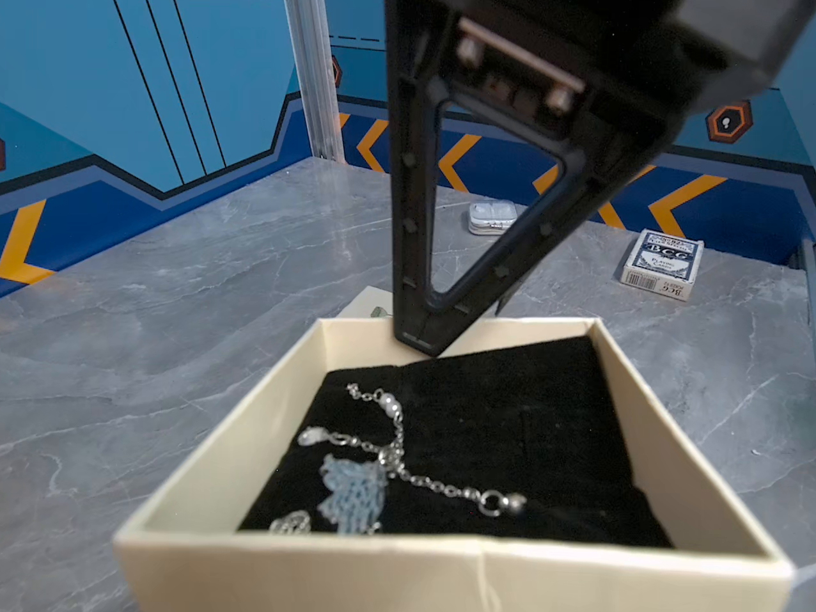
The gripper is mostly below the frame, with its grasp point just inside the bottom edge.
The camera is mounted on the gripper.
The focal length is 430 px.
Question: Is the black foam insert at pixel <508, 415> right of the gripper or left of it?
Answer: right

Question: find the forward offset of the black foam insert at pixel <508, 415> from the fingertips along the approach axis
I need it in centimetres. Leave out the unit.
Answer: 3.6

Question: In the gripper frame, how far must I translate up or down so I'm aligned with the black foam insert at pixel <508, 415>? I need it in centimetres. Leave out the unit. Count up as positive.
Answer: 2.4

